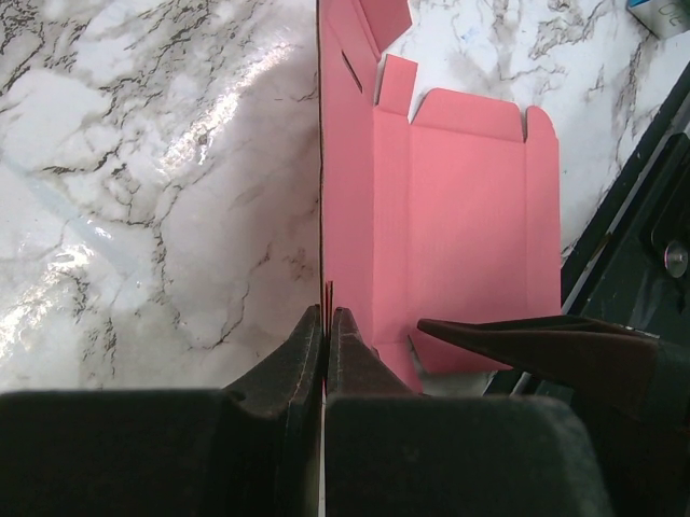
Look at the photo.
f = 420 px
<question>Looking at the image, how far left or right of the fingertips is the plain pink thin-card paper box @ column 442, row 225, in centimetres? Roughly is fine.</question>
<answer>Right: 6 cm.</answer>
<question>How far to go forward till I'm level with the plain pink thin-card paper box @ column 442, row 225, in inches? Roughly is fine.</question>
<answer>3 in.</answer>
